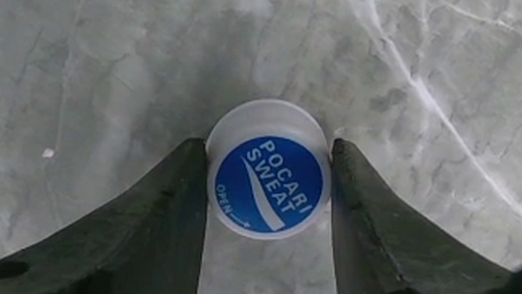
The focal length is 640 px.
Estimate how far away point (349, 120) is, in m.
0.16
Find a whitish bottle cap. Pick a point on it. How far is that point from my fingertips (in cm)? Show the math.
Where the fingertips would meet: pixel (267, 156), depth ≈ 14.9 cm
Whitish bottle cap: pixel (269, 146), depth ≈ 13.8 cm
Forward = object depth − fingertip depth = 13.8 − 14.9 = -1.1 cm
Right of the fingertips ≈ 0.1 cm
Down from the fingertips ≈ -0.3 cm
Total distance = √(forward² + right² + down²) = √((-1.1)² + 0.1² + (-0.3)²) = 1.1 cm
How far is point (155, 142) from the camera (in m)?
0.15
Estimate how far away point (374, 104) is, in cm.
15.6
